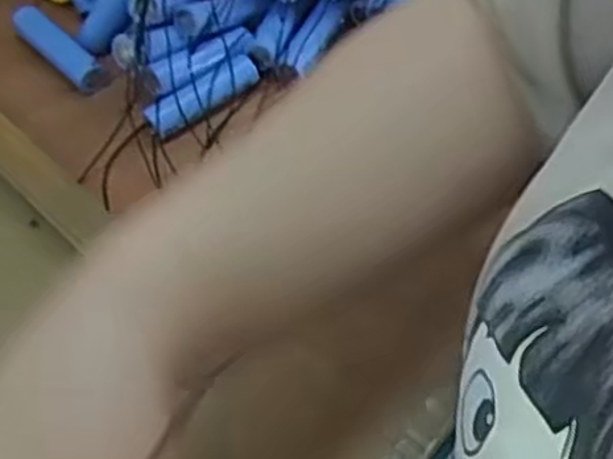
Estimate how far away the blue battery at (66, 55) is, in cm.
50.5
